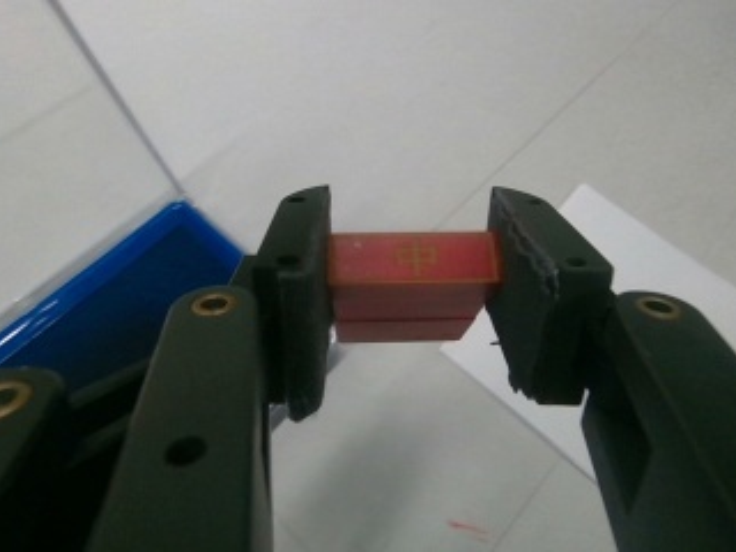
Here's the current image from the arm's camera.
depth from camera for the spot at pixel (x=601, y=28)
(1) 27.8 cm (2) 51.7 cm (3) 15.0 cm (4) 95.9 cm
1
What's the 3D distance the spot at pixel (x=516, y=155) to the spot at pixel (x=320, y=93)?
(1) 10.0 cm (2) 17.1 cm
1
what depth is the spot at pixel (x=320, y=93) at
(1) 24.9 cm (2) 13.3 cm
1
Work out how much farther the spot at pixel (x=516, y=155) lies from the camera than the spot at pixel (x=491, y=208) does.
(1) 12.4 cm (2) 8.2 cm
1
